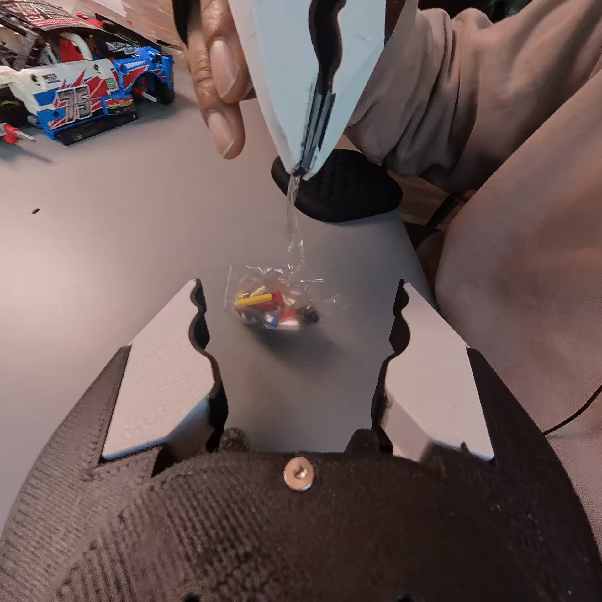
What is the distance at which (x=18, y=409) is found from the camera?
131 mm

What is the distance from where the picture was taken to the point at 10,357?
142 mm

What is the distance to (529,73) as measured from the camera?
239 millimetres

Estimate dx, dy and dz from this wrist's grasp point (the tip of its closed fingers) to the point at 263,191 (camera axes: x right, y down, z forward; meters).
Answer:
(-0.044, -0.114, 0.145)

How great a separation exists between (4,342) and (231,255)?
152 millimetres

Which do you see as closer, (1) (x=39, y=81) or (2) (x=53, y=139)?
(1) (x=39, y=81)

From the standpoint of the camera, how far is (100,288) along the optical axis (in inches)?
7.04

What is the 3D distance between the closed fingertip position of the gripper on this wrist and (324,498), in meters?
0.118

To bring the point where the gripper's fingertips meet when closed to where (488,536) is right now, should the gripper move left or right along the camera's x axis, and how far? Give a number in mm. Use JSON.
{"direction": "right", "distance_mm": 32}

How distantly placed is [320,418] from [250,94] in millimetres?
187

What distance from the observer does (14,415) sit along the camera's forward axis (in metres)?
0.130

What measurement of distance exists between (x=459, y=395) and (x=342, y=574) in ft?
0.168

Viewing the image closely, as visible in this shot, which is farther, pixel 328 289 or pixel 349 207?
pixel 349 207

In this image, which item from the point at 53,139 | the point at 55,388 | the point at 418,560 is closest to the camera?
the point at 418,560

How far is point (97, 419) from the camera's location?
0.209 feet

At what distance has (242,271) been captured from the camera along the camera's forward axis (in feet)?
0.735

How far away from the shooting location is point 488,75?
0.260m

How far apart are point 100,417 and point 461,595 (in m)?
0.080

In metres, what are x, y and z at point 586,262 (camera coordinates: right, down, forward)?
(0.186, -0.025, 0.165)

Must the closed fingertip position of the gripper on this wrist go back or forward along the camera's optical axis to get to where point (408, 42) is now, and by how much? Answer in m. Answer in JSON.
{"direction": "forward", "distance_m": 0.092}

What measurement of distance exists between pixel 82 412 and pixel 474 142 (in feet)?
1.315

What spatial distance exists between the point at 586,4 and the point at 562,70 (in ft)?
0.134

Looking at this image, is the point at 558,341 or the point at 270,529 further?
the point at 558,341

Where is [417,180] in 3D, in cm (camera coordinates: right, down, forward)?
(99.8, -103.0, 216.4)

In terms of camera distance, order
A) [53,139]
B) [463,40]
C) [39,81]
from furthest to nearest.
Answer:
[463,40], [53,139], [39,81]

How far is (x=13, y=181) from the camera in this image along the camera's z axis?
0.677 feet

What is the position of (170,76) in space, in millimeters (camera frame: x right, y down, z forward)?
(-166, -286, 322)
